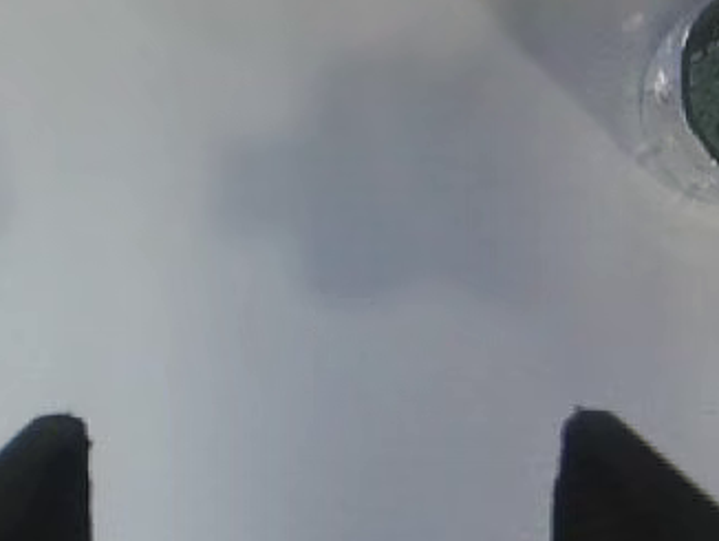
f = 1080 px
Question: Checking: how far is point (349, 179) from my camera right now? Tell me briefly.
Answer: It's roughly 28.2 centimetres from the lens.

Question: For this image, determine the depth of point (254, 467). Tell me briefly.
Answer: Point (254, 467) sits about 27.0 centimetres away.

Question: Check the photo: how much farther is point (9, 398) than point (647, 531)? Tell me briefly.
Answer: 16.4 centimetres more distance.

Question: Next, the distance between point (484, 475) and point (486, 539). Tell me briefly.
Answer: Roughly 1.6 centimetres.

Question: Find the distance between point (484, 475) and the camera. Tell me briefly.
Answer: Around 28.2 centimetres.

